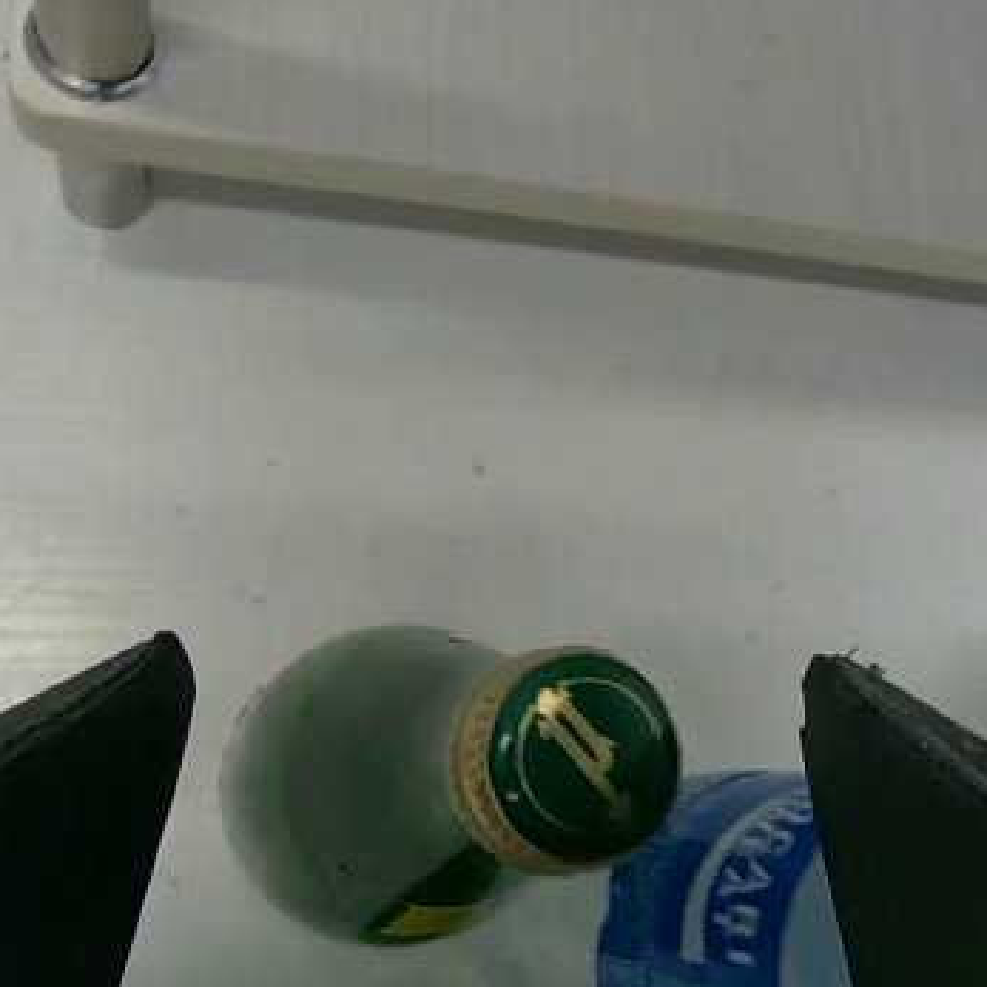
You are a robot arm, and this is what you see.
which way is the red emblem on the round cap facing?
The emblem on the cap is gold, not red.

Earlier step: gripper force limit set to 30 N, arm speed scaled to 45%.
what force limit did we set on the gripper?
The gripper force limit was set to 30 N.

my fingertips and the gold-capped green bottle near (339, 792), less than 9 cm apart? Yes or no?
yes

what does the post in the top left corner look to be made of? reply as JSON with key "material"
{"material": "metal"}

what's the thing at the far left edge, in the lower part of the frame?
It's one of the gripper's black fingers.

